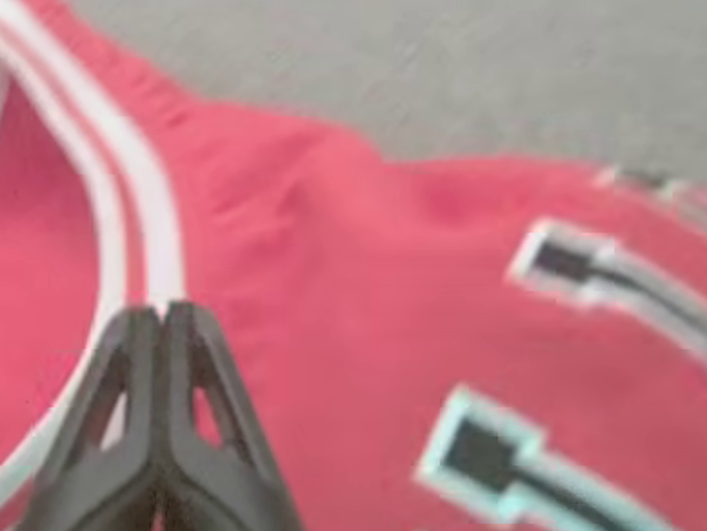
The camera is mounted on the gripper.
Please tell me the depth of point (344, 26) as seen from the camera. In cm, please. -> Approximately 26.0 cm.
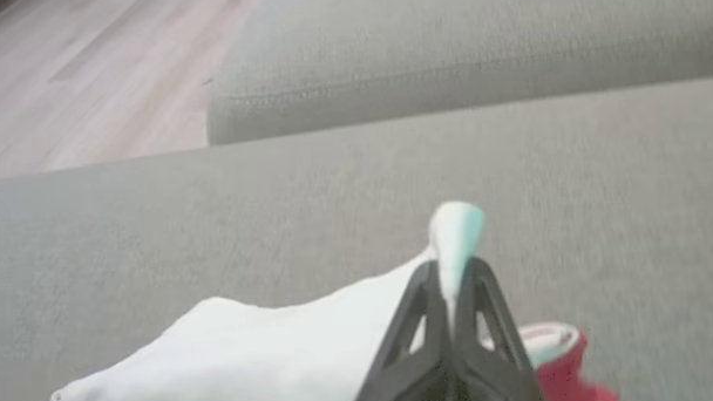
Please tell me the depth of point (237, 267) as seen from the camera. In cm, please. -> Approximately 29.5 cm.
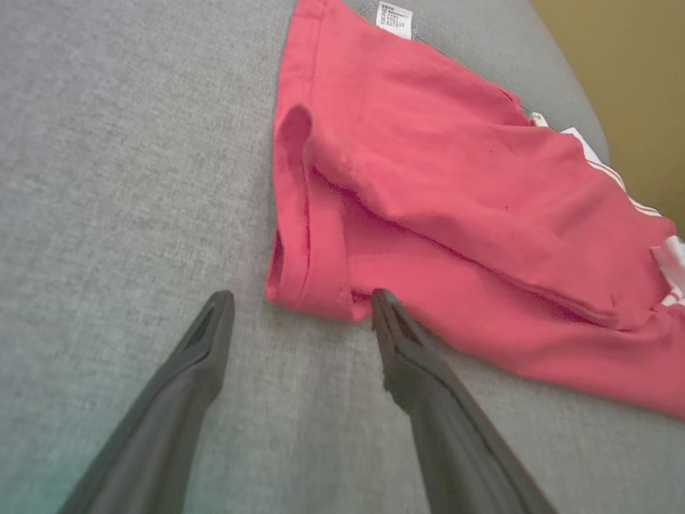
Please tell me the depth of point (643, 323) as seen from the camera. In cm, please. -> Approximately 21.8 cm.
